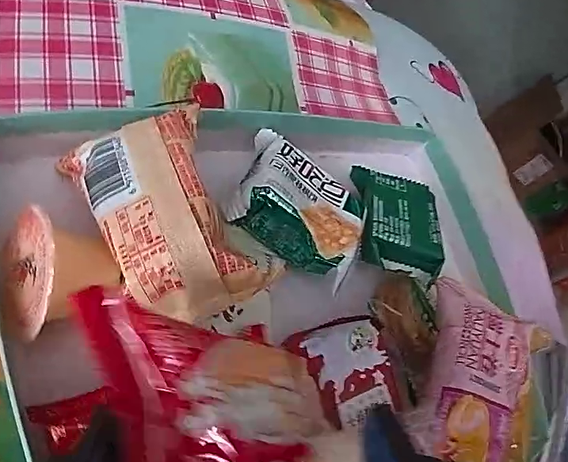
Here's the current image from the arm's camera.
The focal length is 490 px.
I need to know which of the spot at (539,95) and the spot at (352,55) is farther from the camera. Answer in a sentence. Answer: Of the pair the spot at (539,95) and the spot at (352,55), the one farther out is the spot at (539,95).
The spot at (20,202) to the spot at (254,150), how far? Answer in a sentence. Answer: distance from the spot at (20,202) to the spot at (254,150) is roughly 13.0 centimetres
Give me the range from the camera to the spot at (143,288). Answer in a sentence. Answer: The camera sees the spot at (143,288) at a depth of 15.0 centimetres.
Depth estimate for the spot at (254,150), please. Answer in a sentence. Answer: Along the camera's viewing axis, the spot at (254,150) is 26.8 centimetres out.
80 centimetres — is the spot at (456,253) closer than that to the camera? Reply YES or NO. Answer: YES.
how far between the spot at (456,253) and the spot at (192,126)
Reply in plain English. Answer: Straight-line distance, the spot at (456,253) to the spot at (192,126): 21.9 centimetres.
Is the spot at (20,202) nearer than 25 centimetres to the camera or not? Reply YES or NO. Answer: YES.
